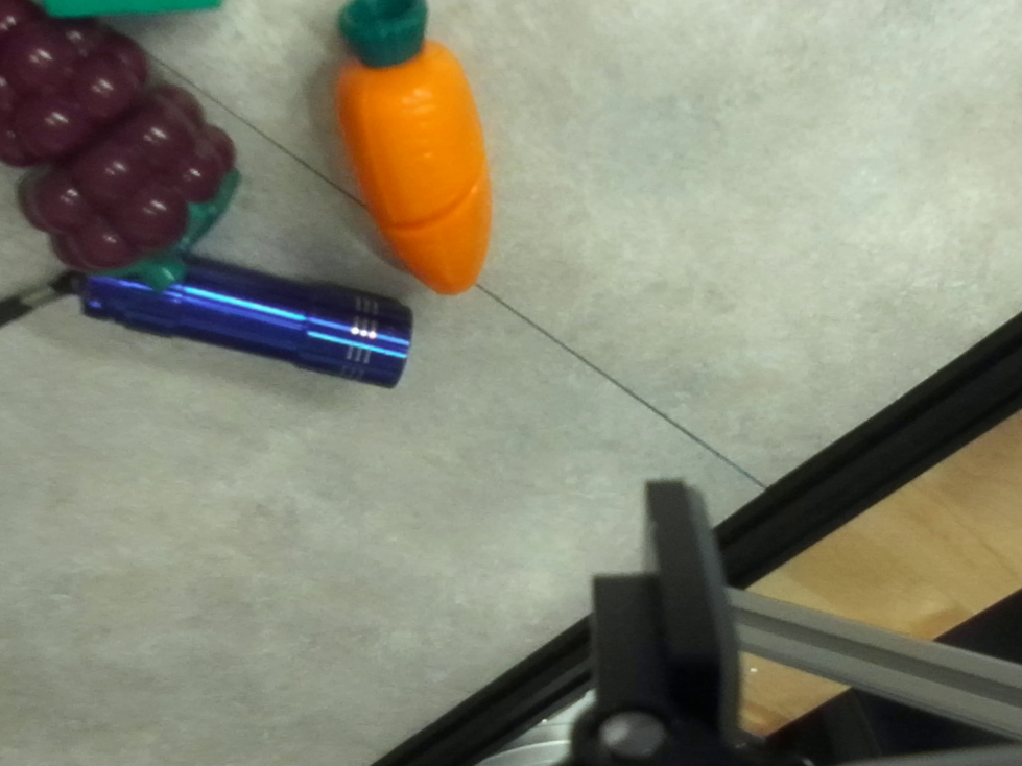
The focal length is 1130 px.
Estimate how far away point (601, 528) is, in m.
0.428
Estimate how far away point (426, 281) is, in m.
0.307
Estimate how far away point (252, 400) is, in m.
0.358
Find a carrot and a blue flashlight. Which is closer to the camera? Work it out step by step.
Carrot: pixel (420, 149), depth ~ 27.0 cm
Blue flashlight: pixel (250, 318), depth ~ 31.1 cm
Comparison: 27.0 < 31.1
Closer: carrot
